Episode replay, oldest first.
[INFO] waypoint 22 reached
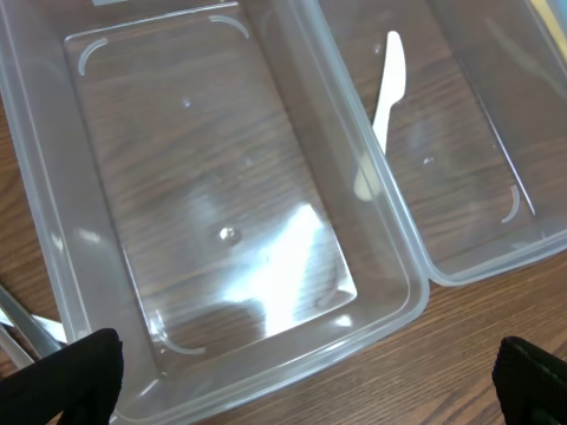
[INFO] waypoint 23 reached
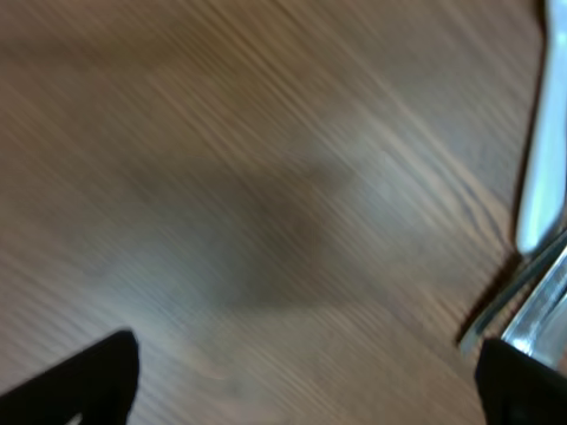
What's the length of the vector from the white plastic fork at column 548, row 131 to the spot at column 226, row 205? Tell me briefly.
Somewhere around 15.6 centimetres.

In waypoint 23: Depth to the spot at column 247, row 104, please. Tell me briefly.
I'd say 17.5 centimetres.

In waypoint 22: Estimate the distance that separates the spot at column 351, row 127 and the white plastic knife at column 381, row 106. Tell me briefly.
Somewhere around 12.5 centimetres.

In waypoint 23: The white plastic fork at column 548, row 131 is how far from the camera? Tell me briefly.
Maybe 17.1 centimetres.

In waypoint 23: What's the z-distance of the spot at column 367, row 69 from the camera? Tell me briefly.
The spot at column 367, row 69 sits about 17.1 centimetres away.

